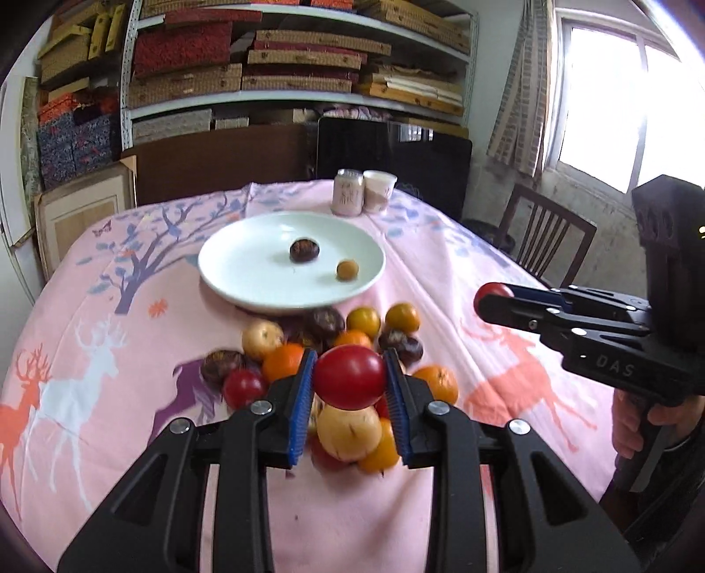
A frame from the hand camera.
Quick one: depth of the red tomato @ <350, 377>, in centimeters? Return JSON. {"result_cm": 10.1}
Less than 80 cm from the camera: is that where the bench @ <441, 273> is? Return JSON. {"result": true}
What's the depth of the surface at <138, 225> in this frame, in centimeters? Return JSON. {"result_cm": 44.7}
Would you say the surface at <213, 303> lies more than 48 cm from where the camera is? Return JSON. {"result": false}
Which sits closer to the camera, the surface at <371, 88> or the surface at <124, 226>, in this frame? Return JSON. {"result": "surface at <124, 226>"}
